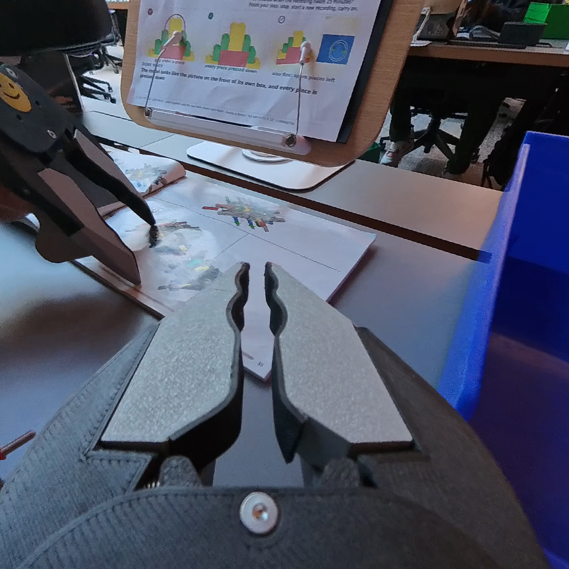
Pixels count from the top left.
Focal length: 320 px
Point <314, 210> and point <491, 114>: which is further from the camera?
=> Point <491, 114>.
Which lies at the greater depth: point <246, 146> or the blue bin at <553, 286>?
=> Point <246, 146>.
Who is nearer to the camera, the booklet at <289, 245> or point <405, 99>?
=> The booklet at <289, 245>.
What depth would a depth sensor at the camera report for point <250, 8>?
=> Approximately 13.3 in.
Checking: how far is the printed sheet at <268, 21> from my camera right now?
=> Approximately 13.1 in.
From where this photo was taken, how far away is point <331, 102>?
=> Approximately 12.6 in.
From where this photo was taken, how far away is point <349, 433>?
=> Approximately 2.6 in.
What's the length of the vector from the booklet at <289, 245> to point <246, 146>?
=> Approximately 5.6 in.
